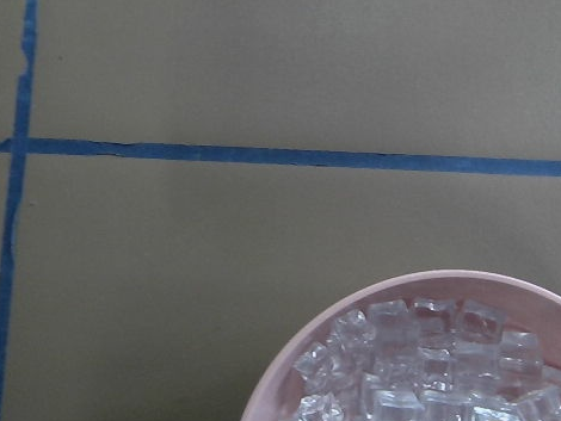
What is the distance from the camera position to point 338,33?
1.165 ft

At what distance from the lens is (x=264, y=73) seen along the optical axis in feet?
1.170

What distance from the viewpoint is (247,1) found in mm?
361

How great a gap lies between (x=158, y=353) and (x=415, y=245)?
0.573 feet

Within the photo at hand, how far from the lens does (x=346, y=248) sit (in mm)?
345

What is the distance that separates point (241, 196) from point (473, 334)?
16.1 centimetres

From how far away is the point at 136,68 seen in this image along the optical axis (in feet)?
1.190

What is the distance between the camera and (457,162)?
0.344 meters

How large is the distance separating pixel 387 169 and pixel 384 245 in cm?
4.8

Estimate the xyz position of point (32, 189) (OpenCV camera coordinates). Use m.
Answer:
(-0.157, -0.014, 0.362)

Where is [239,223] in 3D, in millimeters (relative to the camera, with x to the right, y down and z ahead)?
(-26, 8, 351)

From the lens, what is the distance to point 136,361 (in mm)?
350

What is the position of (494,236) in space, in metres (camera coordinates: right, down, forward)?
(0.135, 0.017, 0.339)

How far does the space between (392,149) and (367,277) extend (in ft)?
0.271

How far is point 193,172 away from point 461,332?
188 mm

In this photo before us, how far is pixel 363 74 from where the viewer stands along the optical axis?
35.2cm

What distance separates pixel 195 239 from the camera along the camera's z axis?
1.156 ft

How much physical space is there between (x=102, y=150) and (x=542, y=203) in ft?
0.923
